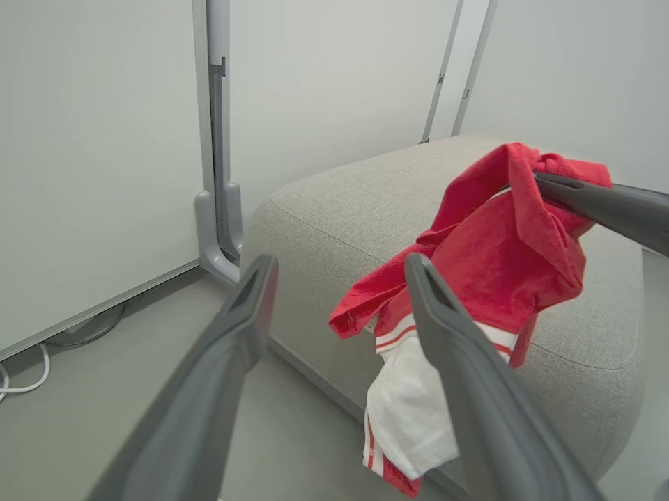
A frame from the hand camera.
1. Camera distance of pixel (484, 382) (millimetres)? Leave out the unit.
61
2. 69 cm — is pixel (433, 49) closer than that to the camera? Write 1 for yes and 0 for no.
0
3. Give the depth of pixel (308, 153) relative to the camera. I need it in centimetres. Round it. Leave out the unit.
96
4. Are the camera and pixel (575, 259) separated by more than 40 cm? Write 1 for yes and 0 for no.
0
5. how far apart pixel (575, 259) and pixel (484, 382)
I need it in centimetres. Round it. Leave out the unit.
15
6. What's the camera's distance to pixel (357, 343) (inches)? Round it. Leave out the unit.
17
